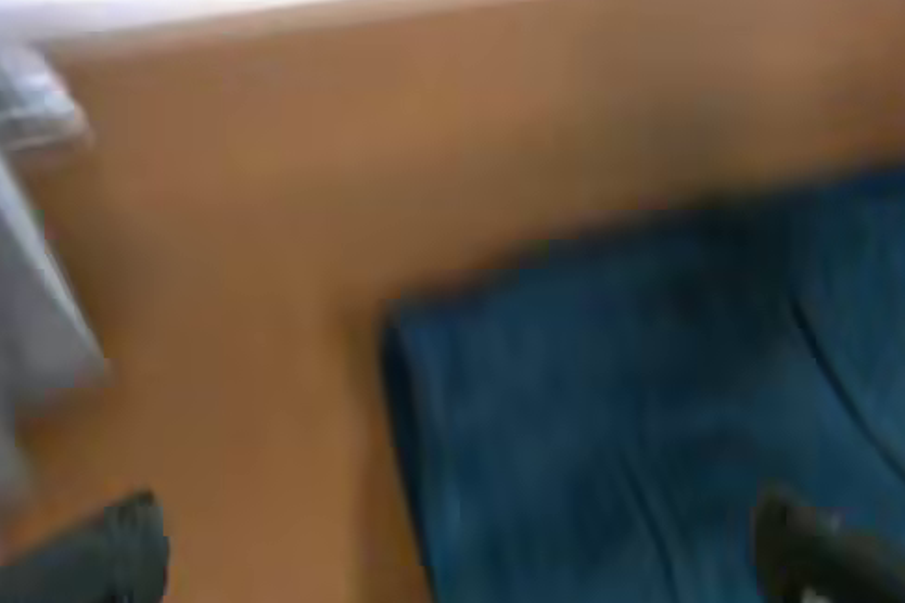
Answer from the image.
Query: Should the TCP slide left or right to align with the navy garment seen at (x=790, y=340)?
Result: right
Query: How far ahead of the fingertips is the navy garment, measured along the gripper's pointing direction in mm? Number only.
Result: 224
